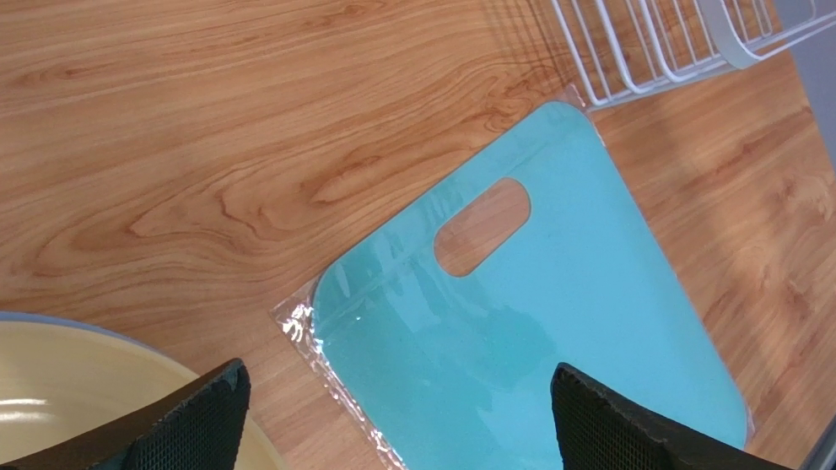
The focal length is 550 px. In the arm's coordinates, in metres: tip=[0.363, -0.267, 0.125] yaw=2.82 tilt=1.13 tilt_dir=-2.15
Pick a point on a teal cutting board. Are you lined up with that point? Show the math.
Teal cutting board: pixel (447, 346)
Where the gripper would land if lowered vertically: (279, 390)
Error right in the image ≈ 0.091 m
Error up in the image ≈ 0.026 m
Image right, in the arm's axes = (cos(yaw), sin(yaw)) = (cos(2.82), sin(2.82)) = (-0.949, 0.316)
Image up, in the arm's axes = (-sin(yaw), cos(yaw)) = (-0.316, -0.949)
Move = error right × image right + error up × image up = 0.091 × (-0.949, 0.316) + 0.026 × (-0.316, -0.949) = (-0.095, 0.004) m
New position = tip + move = (0.363, -0.267) + (-0.095, 0.004) = (0.268, -0.263) m
Length of the move = √((-0.095)² + 0.004²) = 0.095 m
Lined up (within 0.02 m)? 0.095 ≥ 0.02, so no
